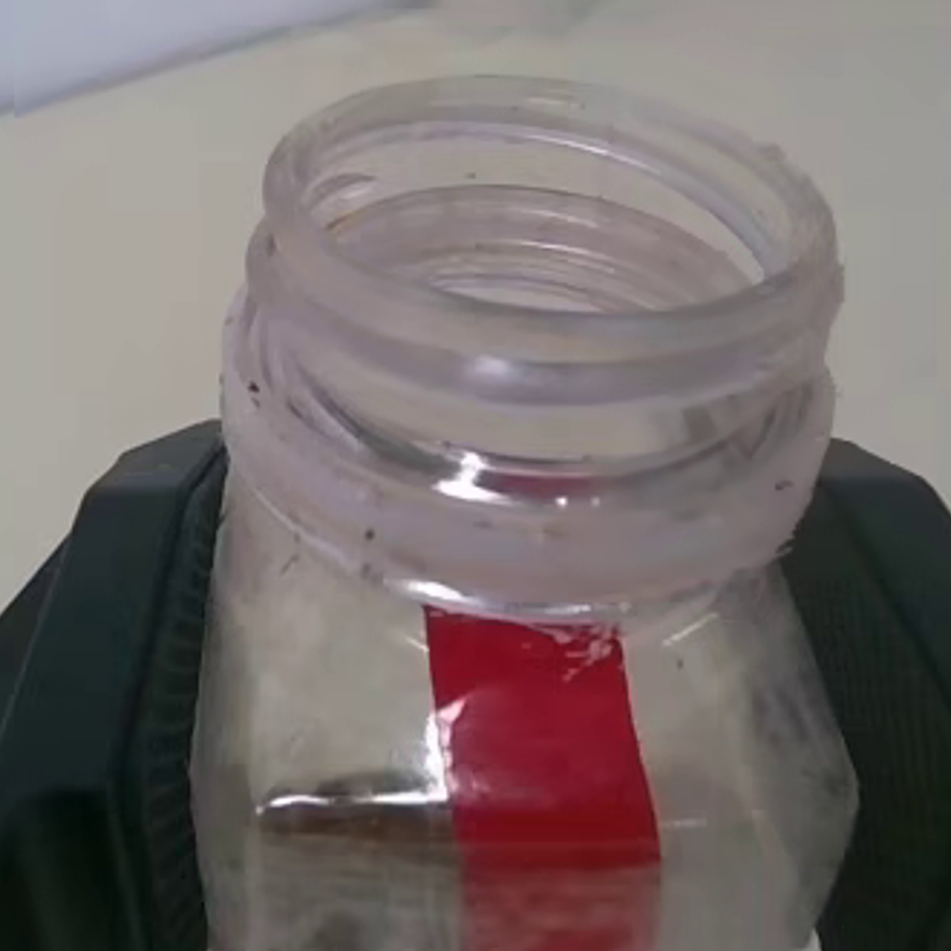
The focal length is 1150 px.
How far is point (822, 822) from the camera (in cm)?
6.7
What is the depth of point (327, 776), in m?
0.064
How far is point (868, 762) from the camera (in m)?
0.067
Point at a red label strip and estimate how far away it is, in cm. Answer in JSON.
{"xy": [540, 744], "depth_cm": 6.4}
